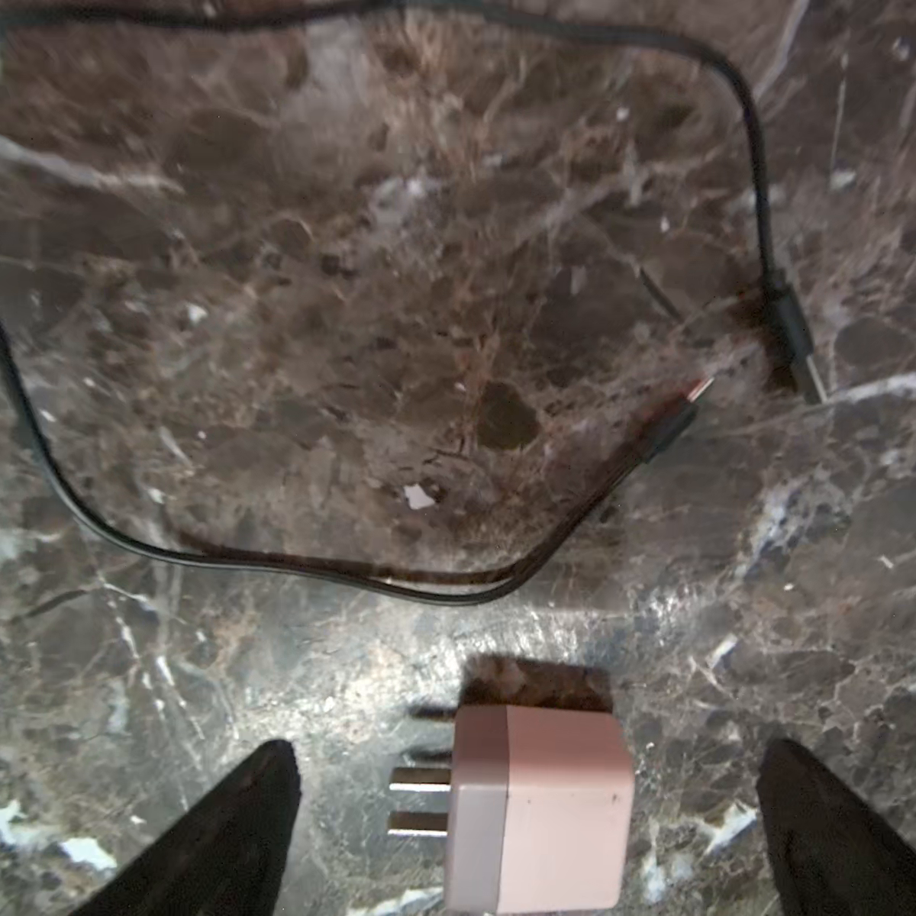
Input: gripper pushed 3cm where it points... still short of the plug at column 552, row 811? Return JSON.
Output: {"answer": false}
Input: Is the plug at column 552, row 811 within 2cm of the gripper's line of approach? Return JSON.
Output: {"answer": false}
